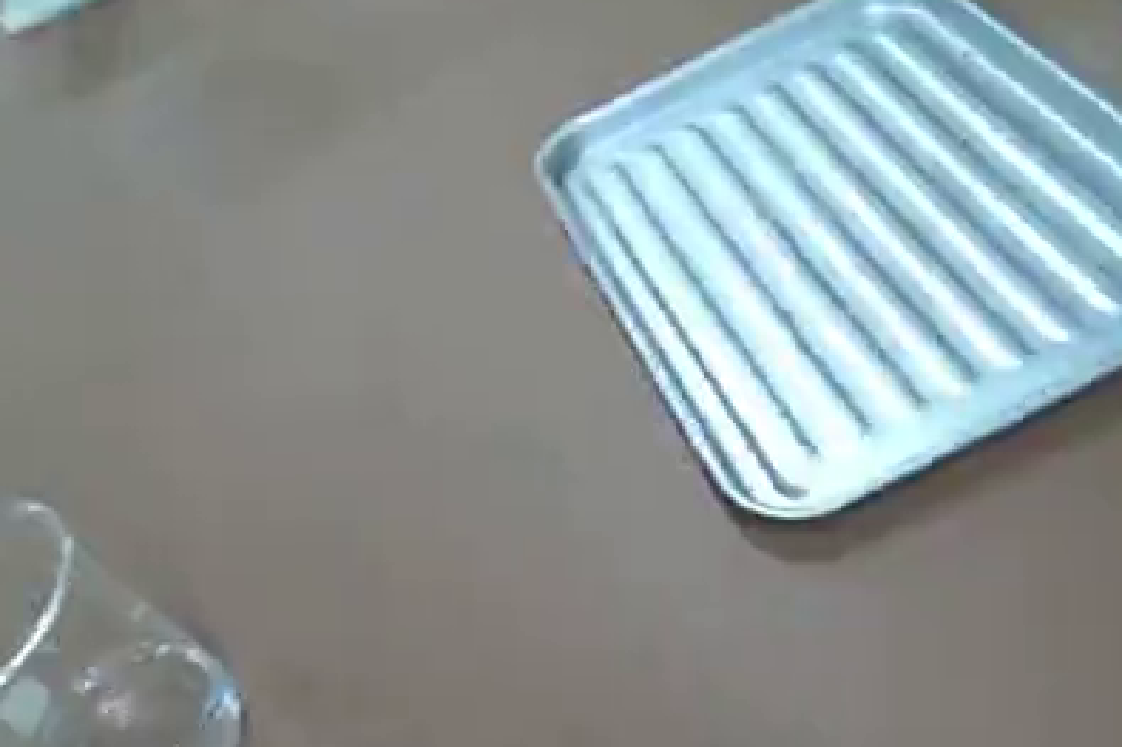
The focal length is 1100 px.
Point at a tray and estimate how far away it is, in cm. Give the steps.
Location: (870, 237)
Endpoints: (636, 351), (1116, 109)
Size in pixels = sqrt((1116 - 636)^2 + (351 - 109)^2) = 538 px
True size: about 19.6 cm
Distance from the camera = focal length * true size / size in pixels = 1100 * 19.6 / 538 = 40.1 cm
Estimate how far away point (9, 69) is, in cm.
76.2
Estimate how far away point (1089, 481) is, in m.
0.335
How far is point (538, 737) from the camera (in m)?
0.344
